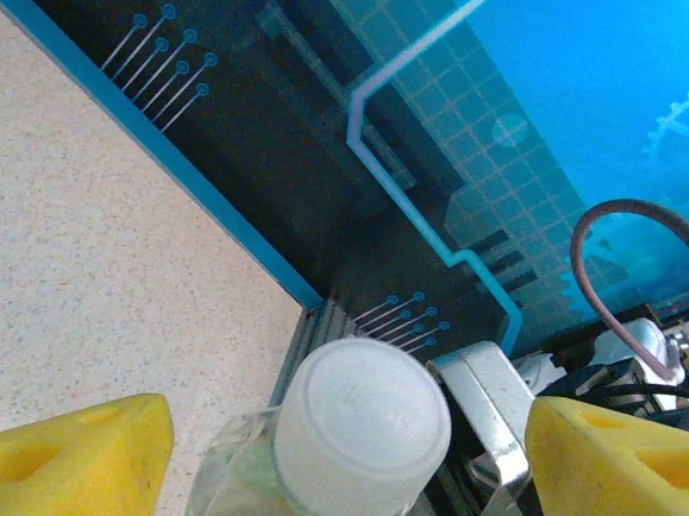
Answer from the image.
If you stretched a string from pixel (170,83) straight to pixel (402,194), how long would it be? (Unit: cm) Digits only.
35
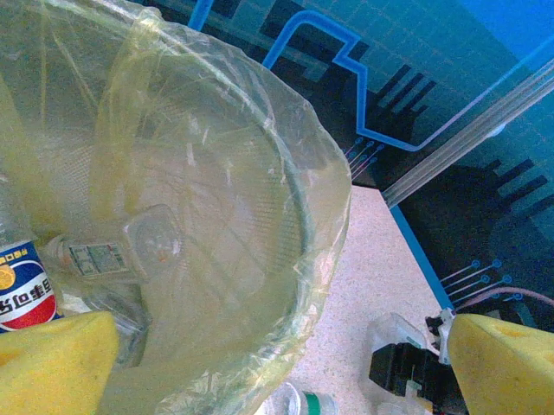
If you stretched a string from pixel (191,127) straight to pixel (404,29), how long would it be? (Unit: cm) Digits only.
41
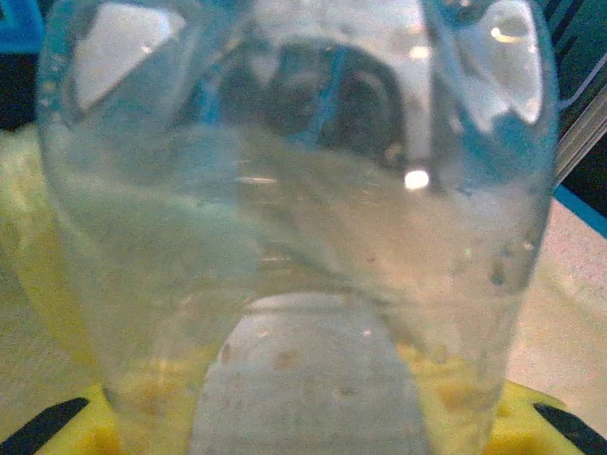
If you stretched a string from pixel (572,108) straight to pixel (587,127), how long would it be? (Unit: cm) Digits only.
6
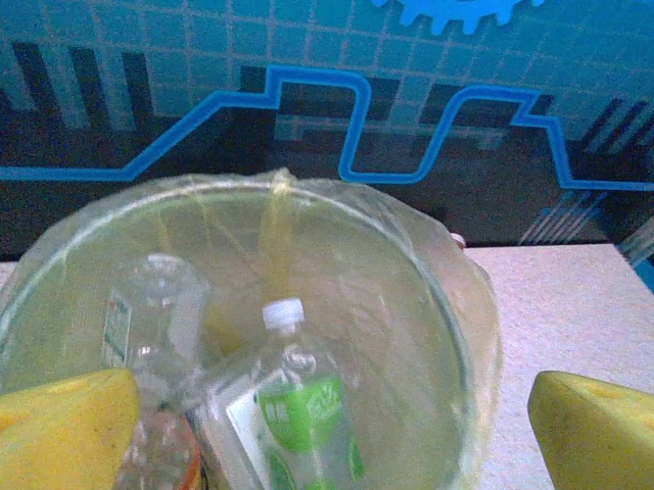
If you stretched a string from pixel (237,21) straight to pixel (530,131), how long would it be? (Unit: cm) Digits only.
40
